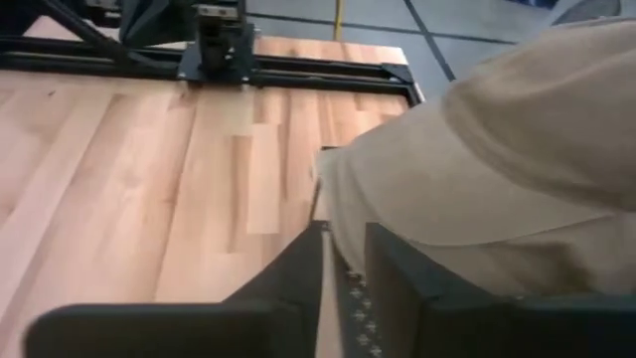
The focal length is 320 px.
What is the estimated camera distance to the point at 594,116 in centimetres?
15.1

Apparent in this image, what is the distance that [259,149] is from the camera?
500 millimetres

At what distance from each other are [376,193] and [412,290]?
159 mm

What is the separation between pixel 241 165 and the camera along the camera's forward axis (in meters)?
0.476

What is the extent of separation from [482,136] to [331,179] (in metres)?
0.105

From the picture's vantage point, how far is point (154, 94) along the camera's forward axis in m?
0.542

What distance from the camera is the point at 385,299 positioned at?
86 millimetres

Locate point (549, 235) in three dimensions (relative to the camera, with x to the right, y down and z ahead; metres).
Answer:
(0.139, 0.032, 0.190)

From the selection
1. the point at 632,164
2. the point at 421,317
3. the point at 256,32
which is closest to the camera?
the point at 421,317

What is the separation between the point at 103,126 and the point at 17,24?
288 mm

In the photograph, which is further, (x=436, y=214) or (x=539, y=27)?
(x=539, y=27)

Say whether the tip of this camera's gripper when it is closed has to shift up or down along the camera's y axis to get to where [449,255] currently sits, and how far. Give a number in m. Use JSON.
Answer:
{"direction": "down", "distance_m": 0.030}

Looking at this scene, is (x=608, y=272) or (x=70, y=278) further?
(x=70, y=278)

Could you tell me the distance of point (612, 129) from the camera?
0.149 meters

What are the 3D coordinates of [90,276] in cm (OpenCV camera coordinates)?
(-24.6, 10.5, 35.1)

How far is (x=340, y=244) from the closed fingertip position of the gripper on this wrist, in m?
0.128

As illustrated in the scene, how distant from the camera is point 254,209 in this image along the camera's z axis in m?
0.433

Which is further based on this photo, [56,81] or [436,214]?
[56,81]

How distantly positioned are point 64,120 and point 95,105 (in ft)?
0.162

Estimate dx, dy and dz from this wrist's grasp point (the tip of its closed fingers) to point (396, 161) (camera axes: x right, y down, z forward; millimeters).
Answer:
(45, -32, 113)

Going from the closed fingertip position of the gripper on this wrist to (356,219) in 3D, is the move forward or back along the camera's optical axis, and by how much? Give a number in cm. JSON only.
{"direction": "forward", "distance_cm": 12.1}

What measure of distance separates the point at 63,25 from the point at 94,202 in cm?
29.1

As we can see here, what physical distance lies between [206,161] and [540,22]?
4.081 m

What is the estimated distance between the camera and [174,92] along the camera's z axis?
1.814 feet

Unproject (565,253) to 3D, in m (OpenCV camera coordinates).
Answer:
(0.148, 0.042, 0.188)

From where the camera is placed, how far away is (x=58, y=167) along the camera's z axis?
43.0 centimetres

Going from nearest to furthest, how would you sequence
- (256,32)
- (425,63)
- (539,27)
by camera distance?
1. (256,32)
2. (425,63)
3. (539,27)
